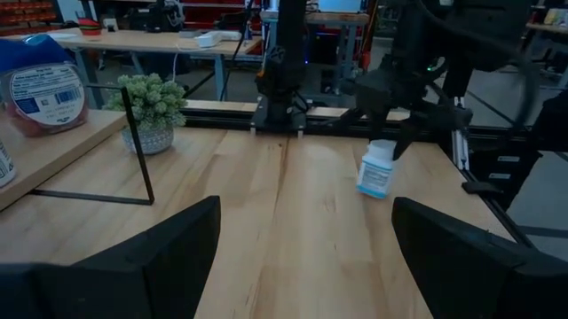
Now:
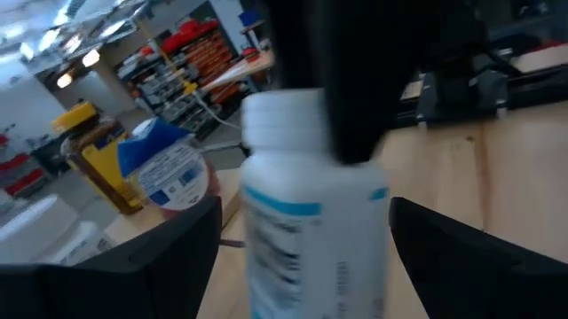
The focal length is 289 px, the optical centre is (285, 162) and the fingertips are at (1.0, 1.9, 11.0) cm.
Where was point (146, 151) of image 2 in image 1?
[32, 57]
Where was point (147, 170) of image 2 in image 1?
[25, 75]
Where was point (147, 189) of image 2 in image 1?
[17, 92]
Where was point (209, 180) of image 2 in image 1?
[82, 108]
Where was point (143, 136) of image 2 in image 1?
[31, 44]
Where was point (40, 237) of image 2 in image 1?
out of view
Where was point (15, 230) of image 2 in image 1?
out of view
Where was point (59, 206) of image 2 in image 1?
out of view
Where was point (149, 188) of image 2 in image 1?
[20, 92]
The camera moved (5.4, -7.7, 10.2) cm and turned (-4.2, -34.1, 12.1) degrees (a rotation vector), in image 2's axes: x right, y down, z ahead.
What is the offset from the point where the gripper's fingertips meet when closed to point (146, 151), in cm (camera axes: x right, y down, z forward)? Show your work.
Same point in image 1: (32, 57)
Lens distortion: small
Corrected for the turn = (32, 57) rotated by (4.2, 34.1, -12.1) degrees = (233, 90)
Parallax in x = 233 - 146 = 87 px
Pixels from centre = 233 - 285 = -52 px
Depth = (focal length * move right - pixels from centre * move ahead) / parallax = (289 * 5.4 - (-52) * 10.2) / 87 = (1560.6 - (-530.4)) / 87 = 2091 / 87 = 24.0 cm
Right of the camera = (x - centre x) * depth / focal length = (146 - 285) * 24.0 / 289 = -11.5 cm
Down from the camera = (y - centre y) * depth / focal length = (151 - 162) * 24.0 / 289 = -0.9 cm
Offset = (right, down, depth) - fingertips = (-11.5, -0.9, 24.0) - (1.0, 1.9, 11.0) = (-12.5, -2.8, 13.0) cm
Between the fingers? no
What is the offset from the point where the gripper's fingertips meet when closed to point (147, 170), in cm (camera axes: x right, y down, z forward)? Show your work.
Same point in image 1: (25, 75)
Lens distortion: small
Corrected for the turn = (25, 75) rotated by (4.2, 34.1, -12.1) degrees = (232, 105)
Parallax in x = 232 - 147 = 85 px
Pixels from centre = 232 - 285 = -53 px
Depth = (focal length * move right - pixels from centre * move ahead) / parallax = (289 * 5.4 - (-53) * 10.2) / 85 = (1560.6 - (-540.6)) / 85 = 2101.2 / 85 = 24.7 cm
Right of the camera = (x - centre x) * depth / focal length = (147 - 285) * 24.7 / 289 = -11.8 cm
Down from the camera = (y - centre y) * depth / focal length = (170 - 162) * 24.7 / 289 = 0.7 cm
Offset = (right, down, depth) - fingertips = (-11.8, 0.7, 24.7) - (1.0, 1.9, 11.0) = (-12.8, -1.2, 13.7) cm
Between the fingers? no
